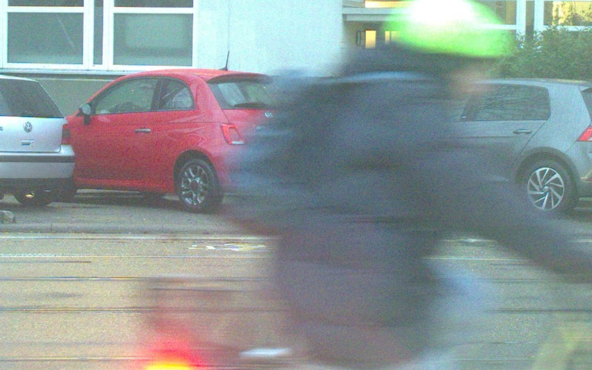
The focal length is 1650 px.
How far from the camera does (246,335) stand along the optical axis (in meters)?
3.90

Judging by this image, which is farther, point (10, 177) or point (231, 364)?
point (10, 177)

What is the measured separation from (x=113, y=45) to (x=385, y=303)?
855 inches

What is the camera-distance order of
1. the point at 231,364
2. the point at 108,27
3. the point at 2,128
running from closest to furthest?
the point at 231,364 → the point at 2,128 → the point at 108,27

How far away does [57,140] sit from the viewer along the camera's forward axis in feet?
54.6

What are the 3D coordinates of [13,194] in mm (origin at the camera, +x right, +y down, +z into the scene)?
(-2814, 95, 16468)

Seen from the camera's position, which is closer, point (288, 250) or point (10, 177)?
point (288, 250)

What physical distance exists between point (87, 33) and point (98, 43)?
0.43 meters

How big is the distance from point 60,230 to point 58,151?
1.74 metres

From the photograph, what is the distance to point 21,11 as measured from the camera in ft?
85.0

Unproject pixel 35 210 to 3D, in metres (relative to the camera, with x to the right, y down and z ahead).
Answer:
(-2.64, 0.26, 16.75)

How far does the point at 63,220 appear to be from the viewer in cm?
1583

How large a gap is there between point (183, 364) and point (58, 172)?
42.0 feet

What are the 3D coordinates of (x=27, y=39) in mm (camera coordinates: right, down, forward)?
(-4228, -2276, 26004)

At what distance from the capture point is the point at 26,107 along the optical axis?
16752 mm

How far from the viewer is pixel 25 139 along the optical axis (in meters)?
16.3

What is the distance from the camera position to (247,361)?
3.90 meters

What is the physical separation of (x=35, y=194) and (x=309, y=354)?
13.6 m

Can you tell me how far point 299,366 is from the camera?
13.0ft

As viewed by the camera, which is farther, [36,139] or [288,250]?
[36,139]

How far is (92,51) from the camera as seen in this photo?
2577cm

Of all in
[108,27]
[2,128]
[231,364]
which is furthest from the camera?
[108,27]

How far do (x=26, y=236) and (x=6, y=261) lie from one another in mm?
2344
